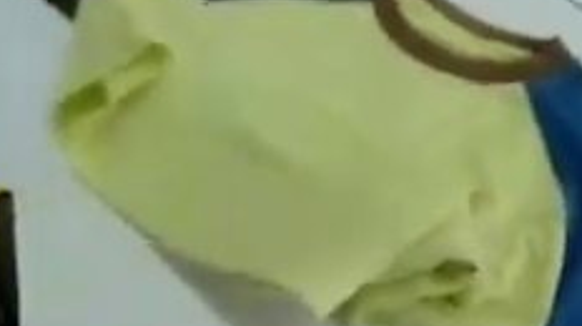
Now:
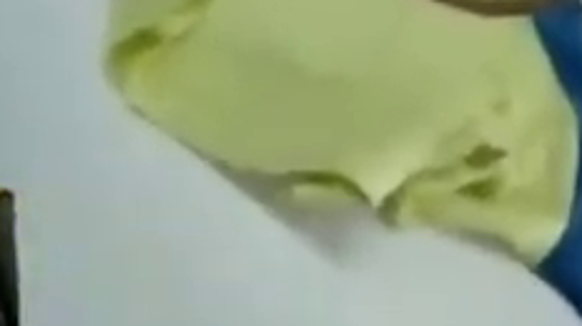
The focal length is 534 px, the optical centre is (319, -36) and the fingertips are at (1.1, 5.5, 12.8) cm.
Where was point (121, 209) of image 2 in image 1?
[56, 288]
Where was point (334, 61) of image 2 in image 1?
[301, 132]
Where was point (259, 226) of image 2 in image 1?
[202, 322]
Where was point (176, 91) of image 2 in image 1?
[122, 160]
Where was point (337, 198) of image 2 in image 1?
[289, 296]
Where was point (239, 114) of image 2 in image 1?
[189, 191]
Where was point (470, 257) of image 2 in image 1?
out of view
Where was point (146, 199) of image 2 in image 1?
[83, 280]
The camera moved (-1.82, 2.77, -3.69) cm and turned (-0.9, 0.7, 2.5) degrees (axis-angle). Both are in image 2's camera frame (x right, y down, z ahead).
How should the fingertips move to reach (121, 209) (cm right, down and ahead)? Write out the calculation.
In image 1: (56, 288)
Lens distortion: too large to triangulate
Depth: about 21.9 cm
Right of the camera: about -9.3 cm
Down from the camera: about 11.5 cm
Offset = (right, down, depth) - fingertips = (-9.3, 11.5, 21.9) - (1.1, 5.5, 12.8) = (-10.4, 6.0, 9.1) cm
Would closing now pinch that exact spot? no
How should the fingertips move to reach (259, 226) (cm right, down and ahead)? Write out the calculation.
In image 1: (202, 322)
Lens distortion: too large to triangulate
Depth: about 22.0 cm
Right of the camera: about -2.7 cm
Down from the camera: about 11.9 cm
Offset = (right, down, depth) - fingertips = (-2.7, 11.9, 22.0) - (1.1, 5.5, 12.8) = (-3.8, 6.4, 9.2) cm
Would closing now pinch that exact spot? no
